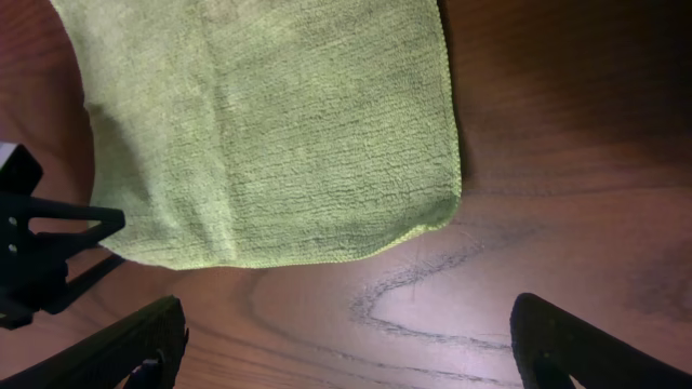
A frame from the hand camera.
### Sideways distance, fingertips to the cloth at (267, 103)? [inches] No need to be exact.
2 inches left

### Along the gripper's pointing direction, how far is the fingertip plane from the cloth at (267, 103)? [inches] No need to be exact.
About 6 inches

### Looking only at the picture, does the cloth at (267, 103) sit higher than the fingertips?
Yes

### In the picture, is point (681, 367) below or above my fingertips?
Below

